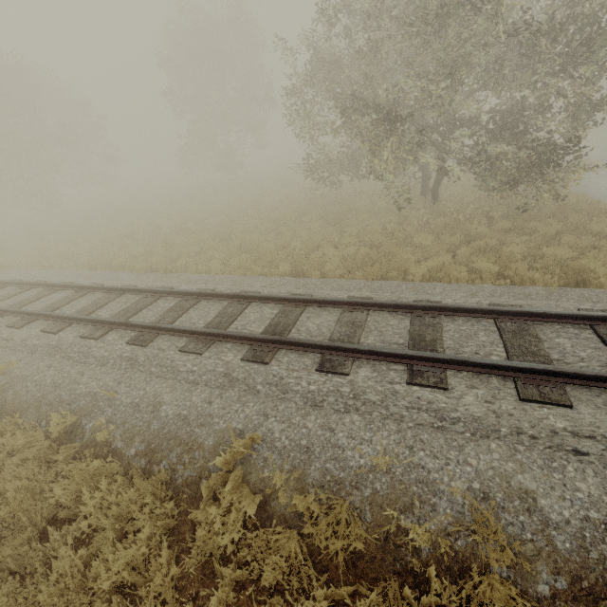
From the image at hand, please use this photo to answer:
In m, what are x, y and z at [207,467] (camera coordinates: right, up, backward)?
(-1.29, -2.19, -4.07)

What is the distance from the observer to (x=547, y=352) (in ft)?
15.1

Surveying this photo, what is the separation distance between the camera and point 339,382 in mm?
4652

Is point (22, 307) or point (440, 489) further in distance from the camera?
point (22, 307)

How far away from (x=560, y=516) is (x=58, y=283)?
12.5 metres

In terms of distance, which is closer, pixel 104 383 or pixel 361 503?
pixel 361 503

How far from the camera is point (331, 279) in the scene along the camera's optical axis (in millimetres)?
8344

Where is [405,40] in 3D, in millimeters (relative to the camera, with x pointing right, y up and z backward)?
(3215, 8299, -9570)

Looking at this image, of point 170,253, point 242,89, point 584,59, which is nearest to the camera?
point 584,59

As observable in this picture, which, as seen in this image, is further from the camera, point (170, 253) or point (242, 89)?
point (242, 89)

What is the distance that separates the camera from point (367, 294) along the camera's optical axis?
702 cm

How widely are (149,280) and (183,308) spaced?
11.3 feet

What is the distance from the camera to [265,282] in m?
8.66

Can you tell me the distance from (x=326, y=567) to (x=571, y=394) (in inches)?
146

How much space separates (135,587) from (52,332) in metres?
6.08

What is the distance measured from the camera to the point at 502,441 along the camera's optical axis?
144 inches

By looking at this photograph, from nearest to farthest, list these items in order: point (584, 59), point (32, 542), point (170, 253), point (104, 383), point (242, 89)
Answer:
point (32, 542), point (104, 383), point (584, 59), point (170, 253), point (242, 89)

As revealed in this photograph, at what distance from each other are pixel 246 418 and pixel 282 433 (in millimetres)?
630

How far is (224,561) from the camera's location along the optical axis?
340 centimetres

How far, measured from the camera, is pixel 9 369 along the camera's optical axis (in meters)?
6.34

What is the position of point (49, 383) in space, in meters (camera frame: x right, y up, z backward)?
(-4.83, -1.53, -5.78)

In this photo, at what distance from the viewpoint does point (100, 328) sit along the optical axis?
697 centimetres

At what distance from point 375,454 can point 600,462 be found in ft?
7.92
